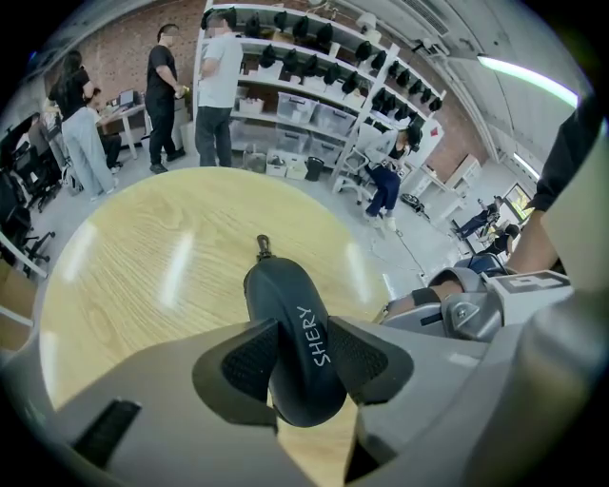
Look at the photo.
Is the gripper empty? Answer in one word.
No
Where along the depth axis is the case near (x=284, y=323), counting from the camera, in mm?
102 mm
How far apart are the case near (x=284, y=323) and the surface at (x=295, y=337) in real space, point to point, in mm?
14 mm
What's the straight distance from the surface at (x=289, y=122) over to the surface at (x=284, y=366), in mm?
2017 mm
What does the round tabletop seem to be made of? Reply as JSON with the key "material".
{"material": "wood"}
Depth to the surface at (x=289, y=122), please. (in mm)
1375 mm
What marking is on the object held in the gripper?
It has the word "SHERY" printed on it in light letters.
